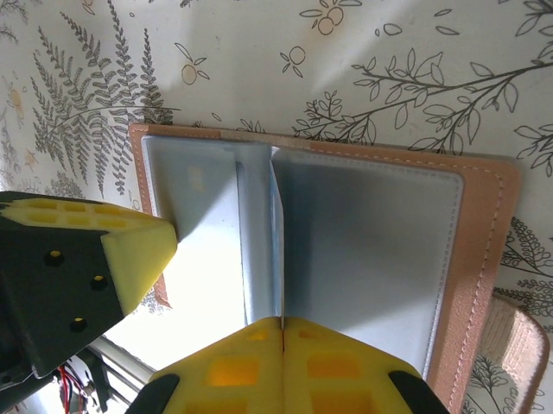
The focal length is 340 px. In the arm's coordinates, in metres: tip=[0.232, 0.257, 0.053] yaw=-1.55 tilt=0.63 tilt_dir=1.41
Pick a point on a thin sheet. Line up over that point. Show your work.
Thin sheet: pixel (277, 233)
Going straight down, the gripper lands at: (340, 278)
Offset right in the picture ~ -0.026 m
Offset up in the picture ~ 0.013 m
Picture right, in the arm's axes = (cos(yaw), sin(yaw)) = (cos(-1.55), sin(-1.55)) = (0.021, -1.000)
Picture up, in the arm's axes = (-sin(yaw), cos(yaw)) = (1.000, 0.021)
Move = offset right * picture right + offset up * picture up = -0.026 * (0.021, -1.000) + 0.013 * (1.000, 0.021) = (0.012, 0.026) m
New position = tip + move = (0.232, 0.257) + (0.012, 0.026) = (0.244, 0.283) m
Distance to move = sqrt(0.012**2 + 0.026**2) = 0.029 m
Lined up already (within 0.02 m)? 0.029 >= 0.02, so no
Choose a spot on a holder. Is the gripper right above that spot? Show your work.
Holder: pixel (479, 259)
Going straight down, the gripper lands at: (340, 278)
Offset right in the picture ~ 0.041 m
Offset up in the picture ~ 0.019 m
Picture right, in the arm's axes = (cos(yaw), sin(yaw)) = (cos(-1.55), sin(-1.55)) = (0.021, -1.000)
Picture up, in the arm's axes = (-sin(yaw), cos(yaw)) = (1.000, 0.021)
Move = offset right * picture right + offset up * picture up = 0.041 * (0.021, -1.000) + 0.019 * (1.000, 0.021) = (0.020, -0.041) m
New position = tip + move = (0.232, 0.257) + (0.020, -0.041) = (0.252, 0.216) m
Distance to move = sqrt(0.020**2 + (-0.041)**2) = 0.046 m
Lined up (within 0.02 m)? 0.046 >= 0.02, so no
